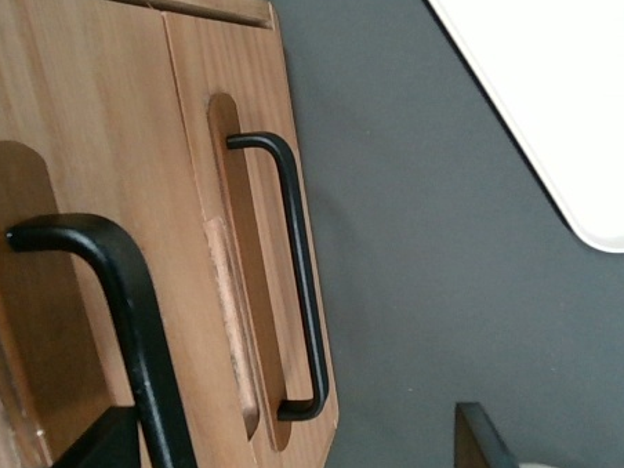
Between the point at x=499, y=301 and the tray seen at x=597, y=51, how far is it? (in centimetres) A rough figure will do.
19 centimetres.

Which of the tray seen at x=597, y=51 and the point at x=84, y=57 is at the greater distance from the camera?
The tray seen at x=597, y=51.

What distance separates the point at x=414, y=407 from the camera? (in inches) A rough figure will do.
18 inches.

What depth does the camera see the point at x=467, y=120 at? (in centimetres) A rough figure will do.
37 centimetres.

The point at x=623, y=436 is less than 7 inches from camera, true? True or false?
False.

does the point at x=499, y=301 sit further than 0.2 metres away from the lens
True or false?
True.

